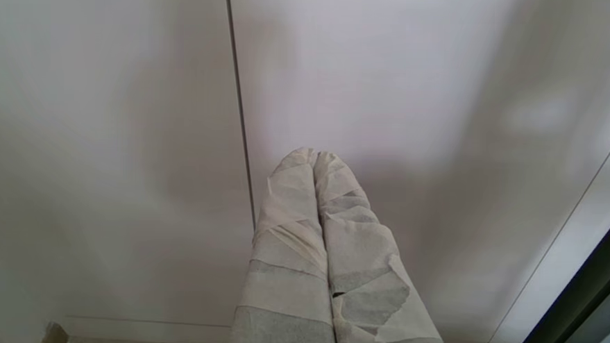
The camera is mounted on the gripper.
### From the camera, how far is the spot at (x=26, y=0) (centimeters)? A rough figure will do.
43 centimeters

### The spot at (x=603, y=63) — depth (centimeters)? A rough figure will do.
49 centimeters

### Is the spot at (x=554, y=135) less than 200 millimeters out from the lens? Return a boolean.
False

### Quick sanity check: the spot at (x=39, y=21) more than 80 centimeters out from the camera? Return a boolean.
False

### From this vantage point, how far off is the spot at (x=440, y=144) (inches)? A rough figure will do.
22 inches

